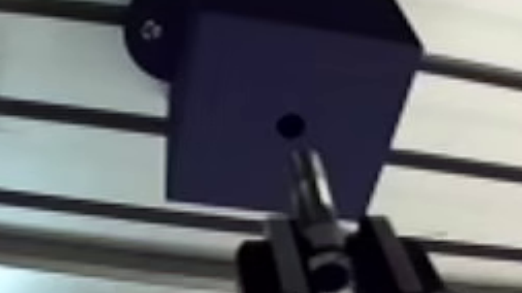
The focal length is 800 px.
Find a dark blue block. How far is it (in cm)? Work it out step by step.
Position in the image: (300, 50)
Opposite edges: (181, 69), (403, 104)
Size in the image = √((403 − 181)² + (104 − 69)²) = 225 px
Physical size ≈ 7.6 cm
Distance from the camera = focal length × physical size / size in the image = 800 × 7.6 / 225 = 27.0 cm
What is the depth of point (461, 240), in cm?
39.0
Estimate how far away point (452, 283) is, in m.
0.410
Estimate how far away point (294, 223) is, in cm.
17.2
